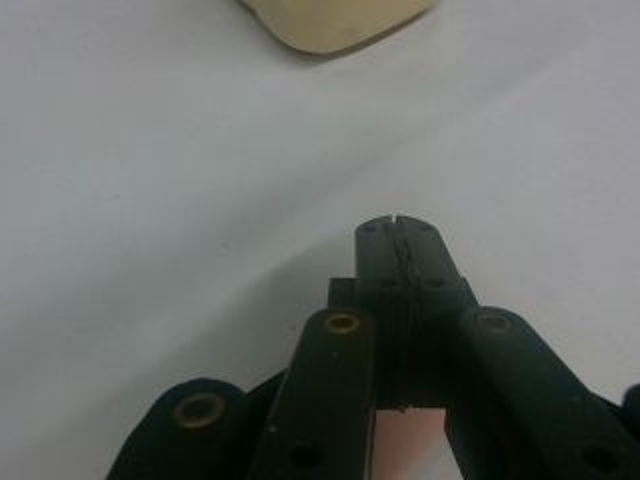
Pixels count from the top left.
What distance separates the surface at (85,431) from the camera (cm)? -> 11.7 cm
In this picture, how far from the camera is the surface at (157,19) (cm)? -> 17.3 cm
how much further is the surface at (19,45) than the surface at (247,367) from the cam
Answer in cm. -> 4.2 cm
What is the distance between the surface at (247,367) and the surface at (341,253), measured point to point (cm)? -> 4.4 cm
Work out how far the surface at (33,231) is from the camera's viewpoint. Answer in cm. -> 13.8 cm
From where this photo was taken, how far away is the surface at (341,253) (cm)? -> 13.8 cm
